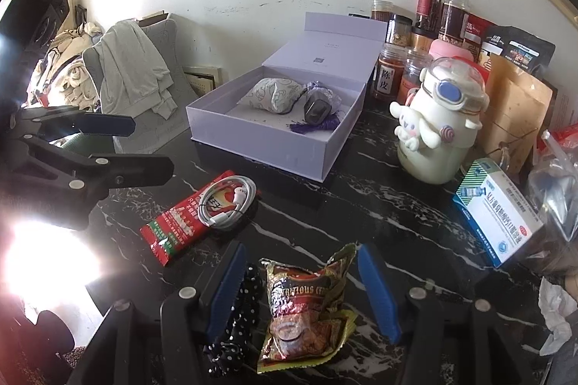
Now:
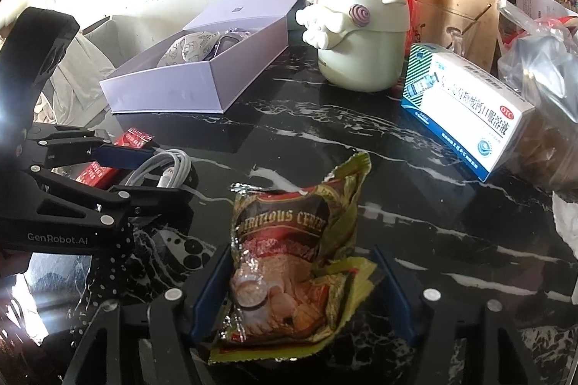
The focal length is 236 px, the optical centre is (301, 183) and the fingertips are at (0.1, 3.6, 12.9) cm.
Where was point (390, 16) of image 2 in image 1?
[466, 136]
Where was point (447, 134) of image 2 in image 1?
[480, 231]
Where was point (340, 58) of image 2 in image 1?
[420, 158]
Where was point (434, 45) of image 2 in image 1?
[489, 160]
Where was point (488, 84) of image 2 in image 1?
[517, 208]
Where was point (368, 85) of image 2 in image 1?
[433, 179]
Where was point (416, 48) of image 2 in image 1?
[476, 164]
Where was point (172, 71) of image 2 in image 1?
[282, 135]
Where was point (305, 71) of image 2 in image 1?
[383, 150]
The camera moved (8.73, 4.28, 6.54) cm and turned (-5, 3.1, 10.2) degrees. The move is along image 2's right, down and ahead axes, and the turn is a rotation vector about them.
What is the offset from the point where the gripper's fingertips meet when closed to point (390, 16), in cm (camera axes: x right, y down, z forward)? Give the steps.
Match in image 1: (466, 136)
Lens distortion: too large to triangulate
Depth by eye ≈ 16.1 cm
Right of the camera ≈ 8.0 cm
Down from the camera ≈ -15.0 cm
From the fingertips = (right, down, depth) − fingertips = (8.0, -15.0, 16.1) − (0.1, 3.6, 12.9) = (7.9, -18.6, 3.2) cm
Between the fingers? no
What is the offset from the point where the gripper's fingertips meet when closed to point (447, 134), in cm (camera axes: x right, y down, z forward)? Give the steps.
Match in image 1: (480, 231)
Lens distortion: too large to triangulate
Depth by eye ≈ 17.8 cm
Right of the camera ≈ 13.0 cm
Down from the camera ≈ -4.3 cm
From the fingertips = (right, down, depth) − fingertips = (13.0, -4.3, 17.8) − (0.1, 3.6, 12.9) = (12.9, -7.9, 4.9) cm
Between the fingers? no
